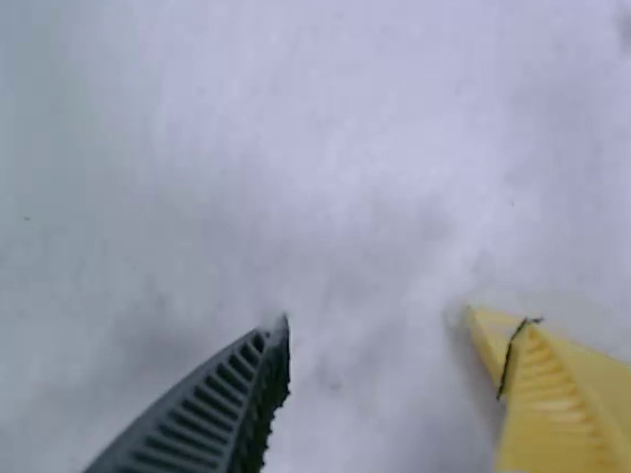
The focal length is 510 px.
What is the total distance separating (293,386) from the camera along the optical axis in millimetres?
139

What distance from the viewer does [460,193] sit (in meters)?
0.146

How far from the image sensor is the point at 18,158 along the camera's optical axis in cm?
13.0

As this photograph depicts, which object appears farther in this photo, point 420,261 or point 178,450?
point 420,261

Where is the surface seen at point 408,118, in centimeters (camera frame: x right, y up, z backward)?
(2.7, 3.4, -14.5)

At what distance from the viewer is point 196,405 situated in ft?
0.307

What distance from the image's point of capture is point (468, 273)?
0.146m

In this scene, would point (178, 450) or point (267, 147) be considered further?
point (267, 147)

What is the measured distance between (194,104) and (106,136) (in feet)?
0.081

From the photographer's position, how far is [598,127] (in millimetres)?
153

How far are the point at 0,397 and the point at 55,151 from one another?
0.064 meters

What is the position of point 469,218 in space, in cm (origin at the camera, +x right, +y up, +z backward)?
(4.4, 0.5, -14.7)

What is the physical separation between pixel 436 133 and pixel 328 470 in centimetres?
9.8

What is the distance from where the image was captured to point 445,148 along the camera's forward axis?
0.146 m

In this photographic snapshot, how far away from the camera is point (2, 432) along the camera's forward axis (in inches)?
5.04

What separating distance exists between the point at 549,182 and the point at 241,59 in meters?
0.095

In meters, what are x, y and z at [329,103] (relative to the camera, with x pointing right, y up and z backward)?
(0.004, 0.037, -0.142)

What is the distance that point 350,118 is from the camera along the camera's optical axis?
14.3cm

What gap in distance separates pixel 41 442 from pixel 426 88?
0.140m

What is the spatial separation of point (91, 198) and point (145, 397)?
5.4 centimetres
